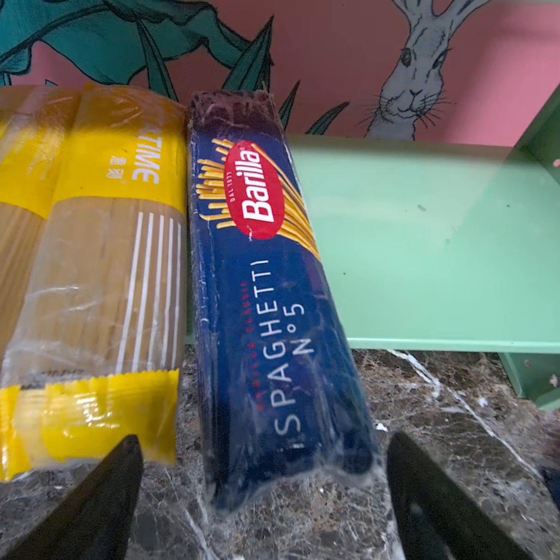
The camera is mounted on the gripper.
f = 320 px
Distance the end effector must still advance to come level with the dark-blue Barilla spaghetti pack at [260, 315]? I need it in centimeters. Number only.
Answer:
4.7
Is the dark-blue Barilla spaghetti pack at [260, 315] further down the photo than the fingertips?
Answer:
no
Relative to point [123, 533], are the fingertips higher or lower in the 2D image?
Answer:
higher
